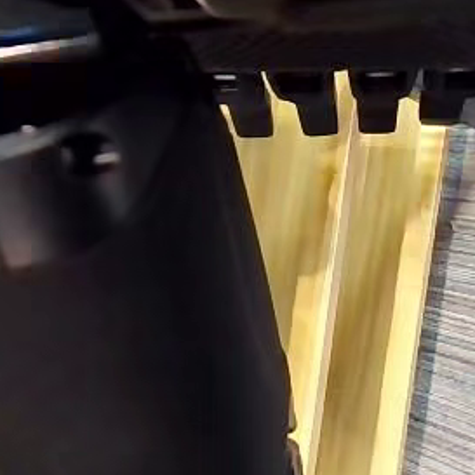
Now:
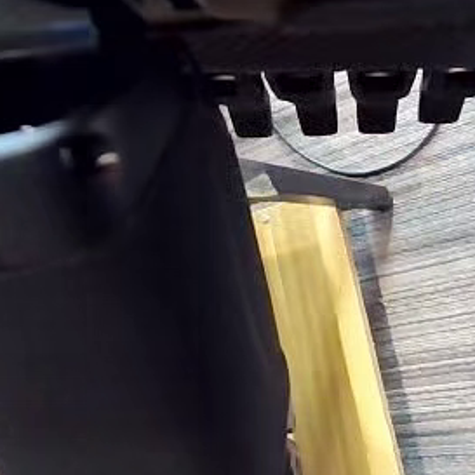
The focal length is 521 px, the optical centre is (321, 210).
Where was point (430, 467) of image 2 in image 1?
[437, 383]
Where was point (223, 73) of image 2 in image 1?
on the gripper
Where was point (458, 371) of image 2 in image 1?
out of view
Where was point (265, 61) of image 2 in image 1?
on the gripper
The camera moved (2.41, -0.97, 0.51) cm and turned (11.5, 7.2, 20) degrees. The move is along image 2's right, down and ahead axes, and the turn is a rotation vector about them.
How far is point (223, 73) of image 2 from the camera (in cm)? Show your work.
Same point in image 1: it moves with the camera, so can't triangulate
Depth by eye ≈ 7.2 cm
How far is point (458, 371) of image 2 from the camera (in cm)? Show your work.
Same point in image 1: out of view, so can't triangulate
Depth by eye ≈ 57.4 cm
